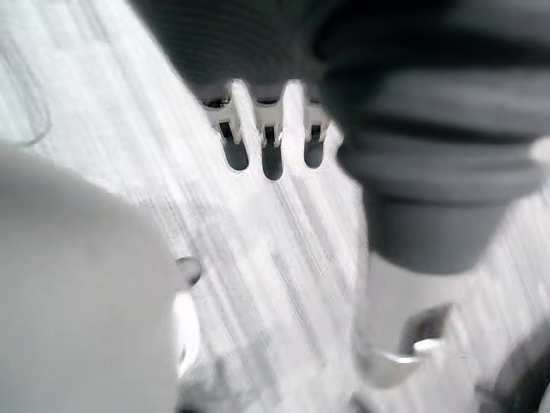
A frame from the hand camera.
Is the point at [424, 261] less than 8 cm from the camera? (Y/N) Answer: Y
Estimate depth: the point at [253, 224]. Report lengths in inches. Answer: 23.1 in
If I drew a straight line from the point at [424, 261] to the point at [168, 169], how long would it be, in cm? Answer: 54.8 cm
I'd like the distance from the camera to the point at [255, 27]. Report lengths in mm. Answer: 47 mm
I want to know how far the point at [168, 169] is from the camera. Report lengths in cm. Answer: 52.8 cm
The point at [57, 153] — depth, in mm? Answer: 458 mm
